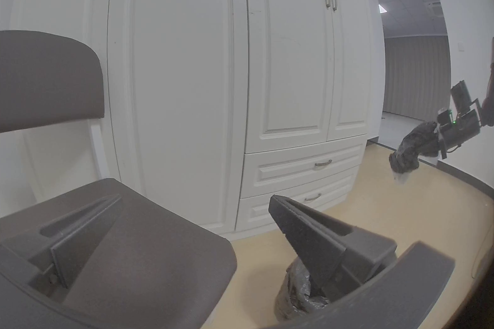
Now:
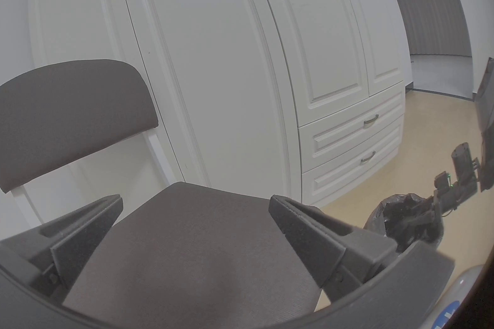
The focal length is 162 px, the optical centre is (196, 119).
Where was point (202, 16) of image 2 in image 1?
[178, 21]
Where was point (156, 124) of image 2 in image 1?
[102, 115]
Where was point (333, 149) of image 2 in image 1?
[277, 182]
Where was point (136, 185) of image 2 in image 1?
[73, 170]
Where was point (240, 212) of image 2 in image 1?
[151, 224]
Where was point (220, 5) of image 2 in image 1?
[199, 15]
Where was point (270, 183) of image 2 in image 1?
[205, 201]
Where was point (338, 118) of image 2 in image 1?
[289, 154]
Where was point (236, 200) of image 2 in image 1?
[153, 211]
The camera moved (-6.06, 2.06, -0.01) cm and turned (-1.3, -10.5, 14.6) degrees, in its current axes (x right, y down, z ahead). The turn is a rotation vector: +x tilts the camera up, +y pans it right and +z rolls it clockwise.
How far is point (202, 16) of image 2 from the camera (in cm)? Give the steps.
Same point in image 1: (178, 21)
Lens distortion: too large to triangulate
Depth by eye ~ 39.8 cm
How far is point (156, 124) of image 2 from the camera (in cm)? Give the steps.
Same point in image 1: (102, 115)
Lens distortion: too large to triangulate
Depth by eye ~ 41.6 cm
